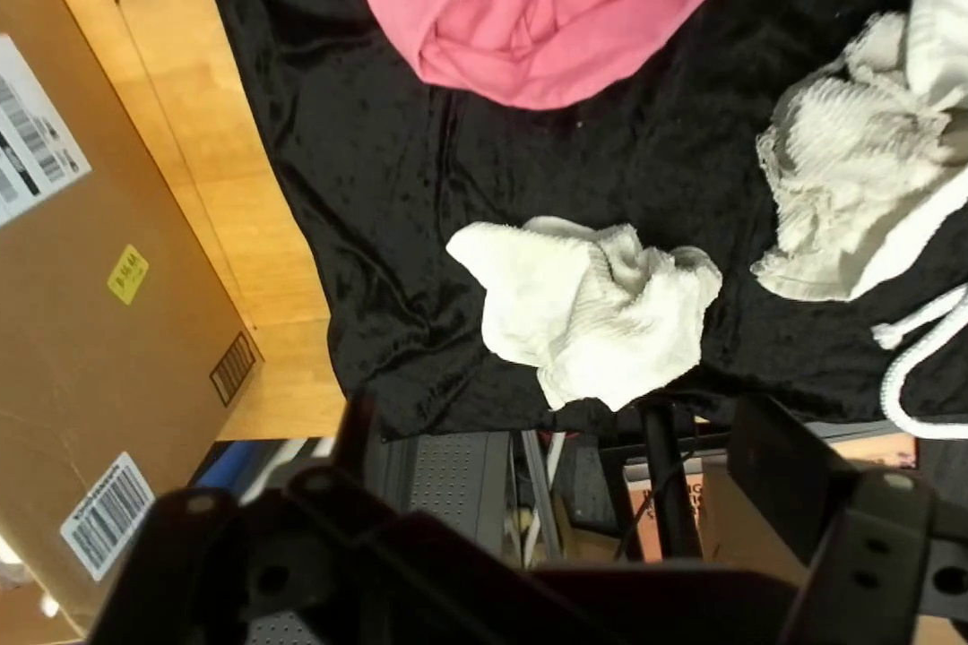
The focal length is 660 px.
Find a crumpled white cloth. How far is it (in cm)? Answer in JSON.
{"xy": [597, 305], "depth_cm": 51.5}
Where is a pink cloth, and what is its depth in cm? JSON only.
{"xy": [539, 45], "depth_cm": 45.3}
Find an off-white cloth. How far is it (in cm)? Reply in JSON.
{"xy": [834, 170], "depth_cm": 42.2}
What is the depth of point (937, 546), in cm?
10.6
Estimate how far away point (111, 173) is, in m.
0.52
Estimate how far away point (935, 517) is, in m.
0.11
